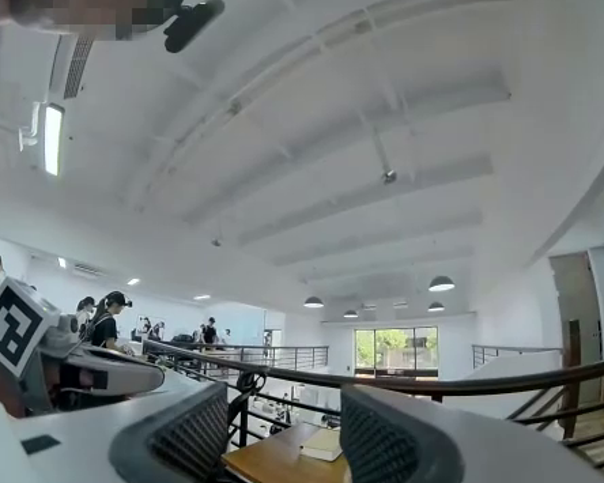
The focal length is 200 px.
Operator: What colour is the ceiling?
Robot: The ceiling is white.
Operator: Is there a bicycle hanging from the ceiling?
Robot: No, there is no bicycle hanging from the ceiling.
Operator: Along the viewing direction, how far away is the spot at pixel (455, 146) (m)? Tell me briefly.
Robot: Close to 2.60 meters.
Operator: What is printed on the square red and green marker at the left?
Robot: The marker is black and white, with a blocky pattern.
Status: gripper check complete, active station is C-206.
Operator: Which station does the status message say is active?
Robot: The active station is C-206.
